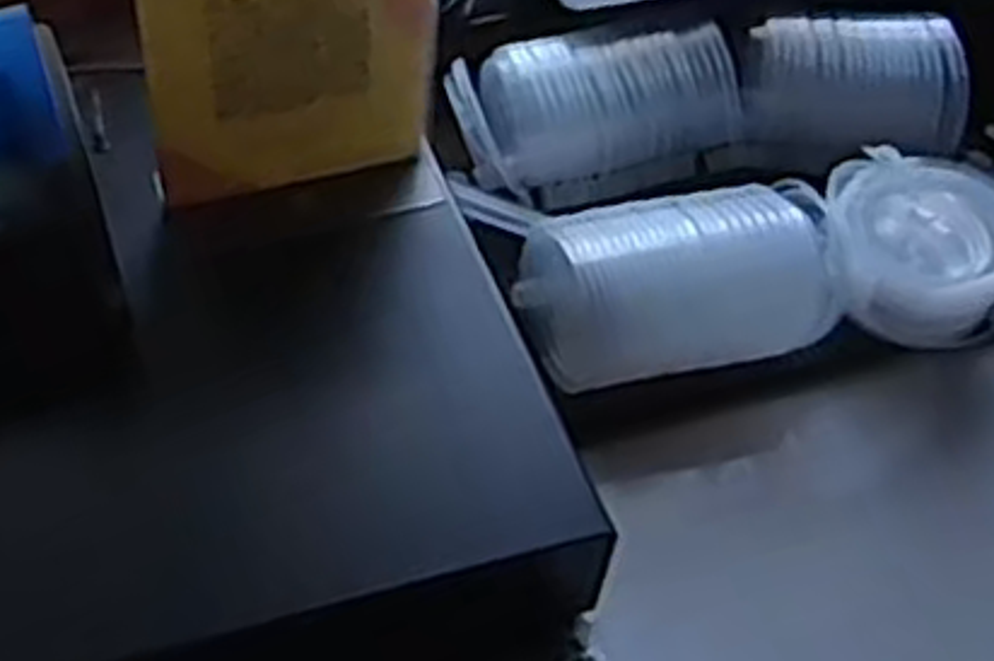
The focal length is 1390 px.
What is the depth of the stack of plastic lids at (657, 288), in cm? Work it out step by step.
Edges: (514, 306), (828, 248)
Physical span ≈ 17.6 cm
Apparent span = sqrt((828 - 514)^2 + (306 - 248)^2) = 319 px
Distance from the camera = focal length * physical span / apparent span = 1390 * 17.6 / 319 = 76.7 cm
